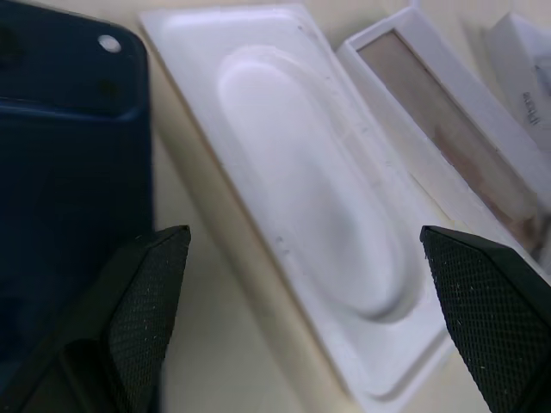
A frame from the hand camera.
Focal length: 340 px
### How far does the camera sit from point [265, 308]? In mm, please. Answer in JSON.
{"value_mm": 123}

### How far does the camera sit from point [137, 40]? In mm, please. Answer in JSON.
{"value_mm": 121}

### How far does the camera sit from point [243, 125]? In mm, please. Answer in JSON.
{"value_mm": 143}

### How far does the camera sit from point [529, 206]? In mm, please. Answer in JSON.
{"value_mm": 225}

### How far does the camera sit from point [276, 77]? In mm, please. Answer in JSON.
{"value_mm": 161}

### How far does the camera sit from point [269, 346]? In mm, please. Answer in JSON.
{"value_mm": 120}

